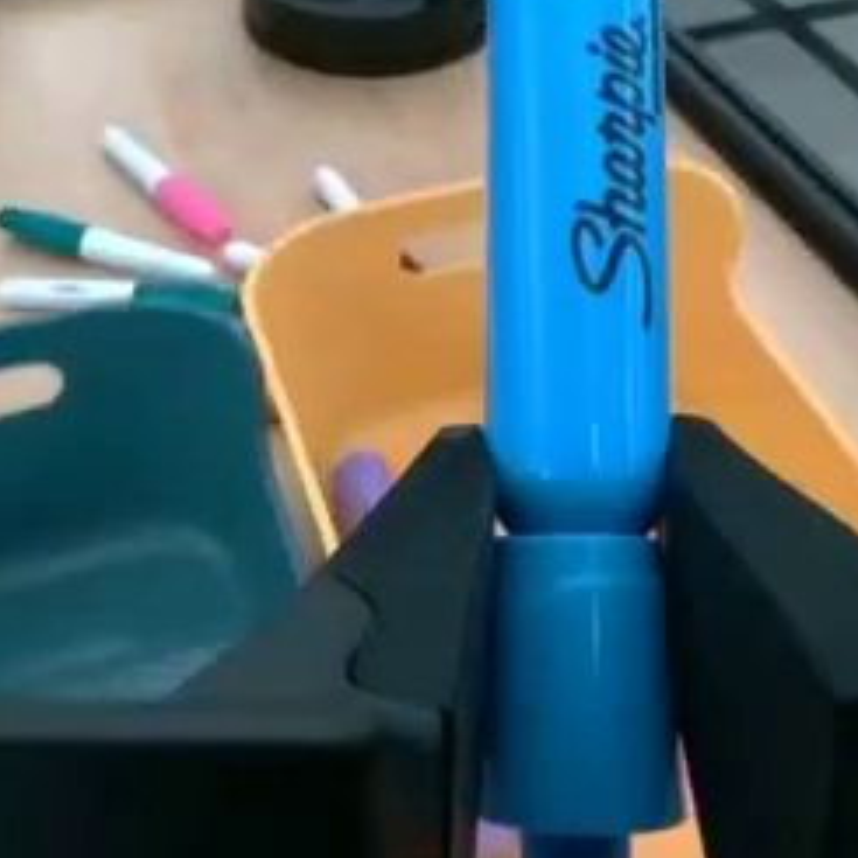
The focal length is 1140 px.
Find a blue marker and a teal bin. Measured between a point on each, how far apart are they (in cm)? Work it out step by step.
Blue marker: pixel (586, 789), depth ≈ 8.5 cm
Teal bin: pixel (26, 555), depth ≈ 31.4 cm
Offset across the image ≈ 13.3 cm
Depth offset = 31.4 − 8.5 = 22.9 cm
Total distance = √(offset across the image² + depth offset²) = √(13.3² + 22.9²) = 26.5 cm
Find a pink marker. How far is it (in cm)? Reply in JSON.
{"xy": [187, 204], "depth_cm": 43.3}
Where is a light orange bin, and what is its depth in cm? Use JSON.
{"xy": [365, 323], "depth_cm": 31.2}
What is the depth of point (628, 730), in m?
0.087
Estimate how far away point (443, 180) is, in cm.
46.2
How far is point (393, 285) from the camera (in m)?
0.312
